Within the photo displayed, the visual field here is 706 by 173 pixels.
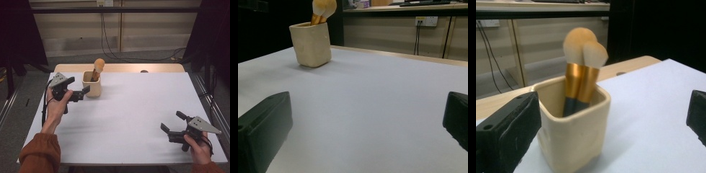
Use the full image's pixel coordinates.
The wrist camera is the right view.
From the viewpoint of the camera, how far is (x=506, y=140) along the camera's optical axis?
6.2cm

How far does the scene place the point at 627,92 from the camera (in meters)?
0.40

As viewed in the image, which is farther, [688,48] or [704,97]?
[688,48]

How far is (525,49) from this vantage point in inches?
52.60

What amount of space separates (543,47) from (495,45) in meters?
0.38

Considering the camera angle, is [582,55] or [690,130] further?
[690,130]

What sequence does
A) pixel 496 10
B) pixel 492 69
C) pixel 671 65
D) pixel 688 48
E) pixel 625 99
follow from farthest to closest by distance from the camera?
1. pixel 492 69
2. pixel 688 48
3. pixel 496 10
4. pixel 671 65
5. pixel 625 99

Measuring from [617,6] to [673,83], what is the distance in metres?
0.99

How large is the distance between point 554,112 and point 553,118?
8.3 centimetres

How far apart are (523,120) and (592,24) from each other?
170.5cm

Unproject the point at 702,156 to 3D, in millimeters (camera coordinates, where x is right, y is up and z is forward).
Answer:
(188, -118, 251)

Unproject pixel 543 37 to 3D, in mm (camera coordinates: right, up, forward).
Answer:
(-420, 428, 1385)

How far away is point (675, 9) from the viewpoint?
101.7 centimetres

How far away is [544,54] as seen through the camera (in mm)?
1472

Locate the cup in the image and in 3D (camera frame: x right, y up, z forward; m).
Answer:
[571, 122], at (-0.019, -0.036, 0.158)

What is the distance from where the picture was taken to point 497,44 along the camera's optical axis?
3.878 feet

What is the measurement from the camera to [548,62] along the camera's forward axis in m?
1.65

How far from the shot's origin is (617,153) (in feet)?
0.81
